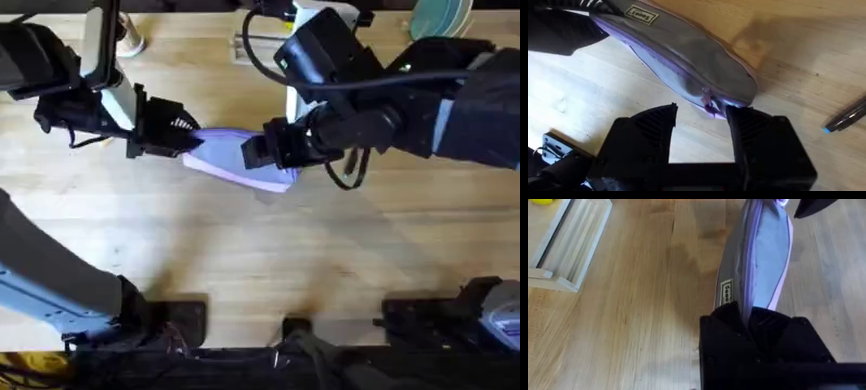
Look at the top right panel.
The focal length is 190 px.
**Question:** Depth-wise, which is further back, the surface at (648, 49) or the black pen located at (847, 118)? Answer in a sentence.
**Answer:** It would be the black pen located at (847, 118).

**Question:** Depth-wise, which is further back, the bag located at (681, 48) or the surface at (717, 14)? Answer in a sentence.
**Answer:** It would be the surface at (717, 14).

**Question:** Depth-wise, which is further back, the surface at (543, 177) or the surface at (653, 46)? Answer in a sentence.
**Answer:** It would be the surface at (543, 177).

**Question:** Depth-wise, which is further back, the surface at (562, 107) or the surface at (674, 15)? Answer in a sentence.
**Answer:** It would be the surface at (562, 107).

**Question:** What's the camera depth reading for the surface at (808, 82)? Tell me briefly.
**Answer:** Depth: 24.1 cm.

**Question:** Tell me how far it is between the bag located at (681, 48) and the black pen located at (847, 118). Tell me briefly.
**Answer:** About 21.4 cm, straight-line.

